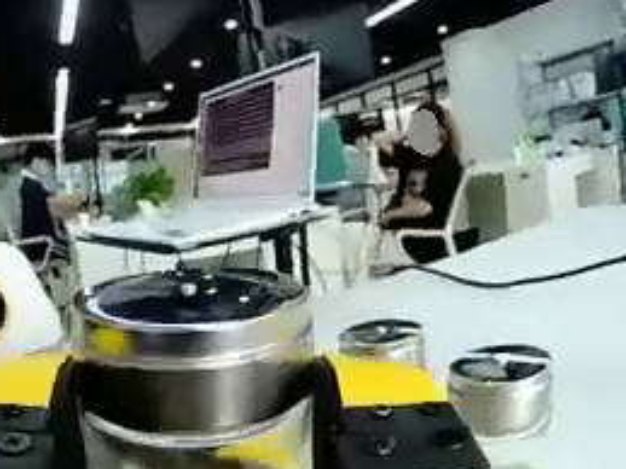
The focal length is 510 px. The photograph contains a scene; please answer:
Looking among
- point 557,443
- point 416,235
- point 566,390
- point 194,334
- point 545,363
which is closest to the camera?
point 194,334

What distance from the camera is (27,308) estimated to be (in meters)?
0.161

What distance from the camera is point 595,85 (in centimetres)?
351.3

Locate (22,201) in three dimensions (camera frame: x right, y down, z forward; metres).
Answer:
(-1.936, -0.164, 3.046)

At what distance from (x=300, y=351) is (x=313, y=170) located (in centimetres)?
65.1

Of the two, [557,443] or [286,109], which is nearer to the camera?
[557,443]

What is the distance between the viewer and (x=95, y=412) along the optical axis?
9.4 cm

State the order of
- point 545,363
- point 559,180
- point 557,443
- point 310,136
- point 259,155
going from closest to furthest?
point 545,363 → point 557,443 → point 310,136 → point 259,155 → point 559,180

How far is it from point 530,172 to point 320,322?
3050 millimetres

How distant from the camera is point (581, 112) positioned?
15.816ft

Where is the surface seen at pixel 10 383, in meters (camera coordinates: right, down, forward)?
(-0.057, 0.032, 0.085)

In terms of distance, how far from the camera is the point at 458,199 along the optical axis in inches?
98.42

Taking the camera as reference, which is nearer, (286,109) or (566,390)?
(566,390)

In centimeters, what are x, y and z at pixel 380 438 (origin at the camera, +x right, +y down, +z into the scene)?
(1.3, 3.6, 8.4)

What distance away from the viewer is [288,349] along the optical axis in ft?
0.334

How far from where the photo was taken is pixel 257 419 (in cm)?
9.6

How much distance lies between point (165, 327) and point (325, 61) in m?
1.988

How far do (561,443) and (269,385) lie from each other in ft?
0.796

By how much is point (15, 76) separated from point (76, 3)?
7.909 ft

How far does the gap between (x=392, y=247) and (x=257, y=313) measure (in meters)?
2.422

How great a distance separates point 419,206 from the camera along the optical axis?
2.559 metres

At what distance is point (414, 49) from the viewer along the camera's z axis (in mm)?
5713
